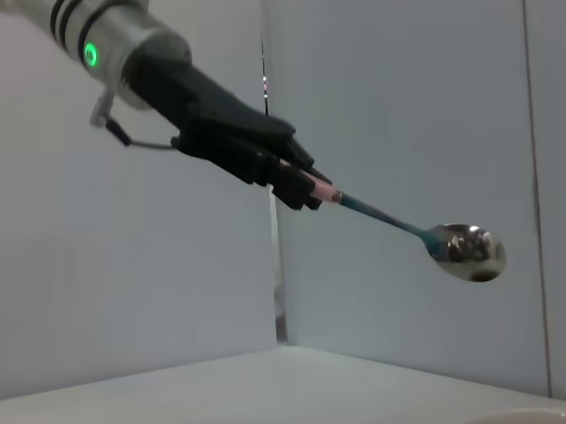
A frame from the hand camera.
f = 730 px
**Question:** If you measured from the camera, would the spot at pixel <10, 85> or the spot at pixel <494, 419> be closer?
**Answer:** the spot at pixel <494, 419>

**Question:** Give me the range from the camera to the spot at pixel <536, 372>.
**Answer:** approx. 69.3 centimeters

**Question:** Please determine whether the spot at pixel <542, 317> is closer to the camera than the spot at pixel <370, 231>. Write 1 for yes and 0 for no.
**Answer:** 1

**Question:** what is distance between the spot at pixel <494, 419> and the spot at pixel <152, 345>
**Answer:** approx. 61.2 centimeters

